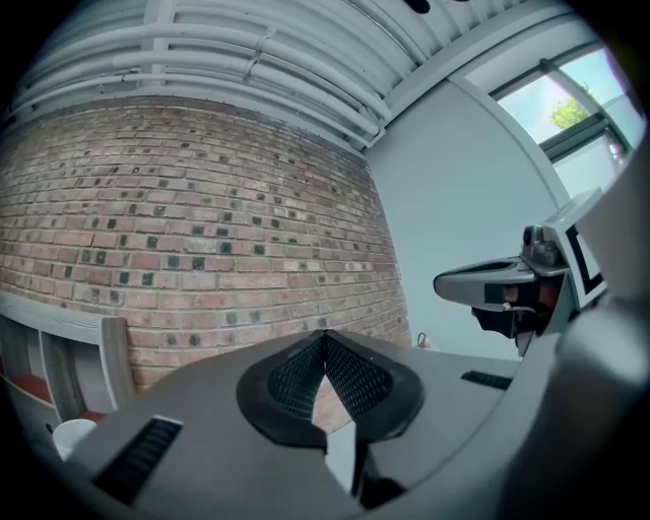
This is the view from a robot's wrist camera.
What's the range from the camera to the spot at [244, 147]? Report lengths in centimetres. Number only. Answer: 60.5
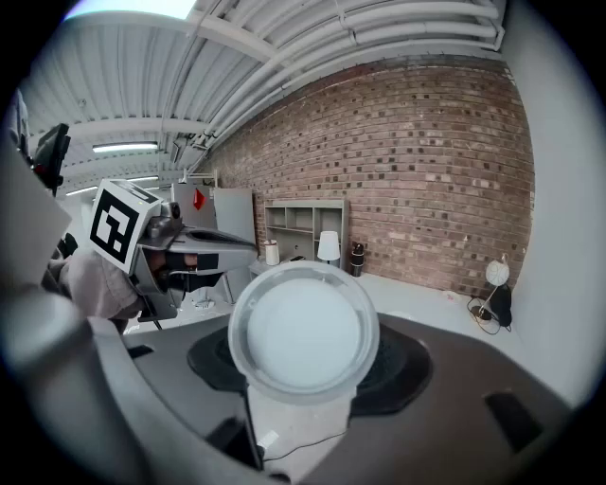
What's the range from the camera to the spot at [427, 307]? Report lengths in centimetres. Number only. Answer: 66.0
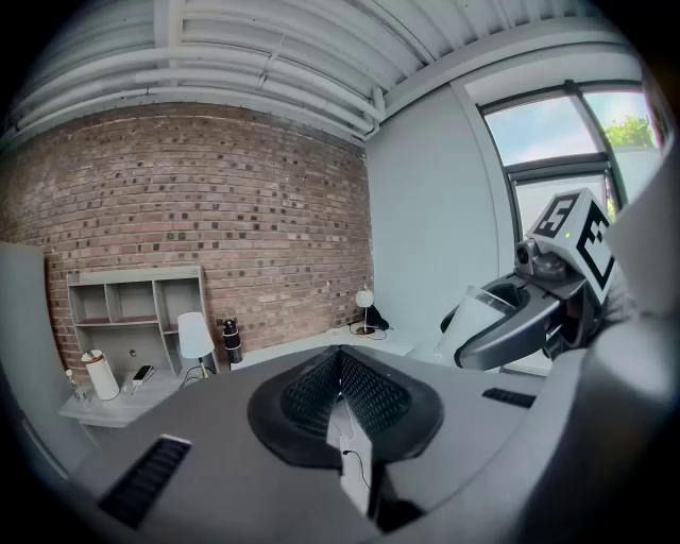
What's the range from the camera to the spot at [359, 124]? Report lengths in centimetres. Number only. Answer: 107.8
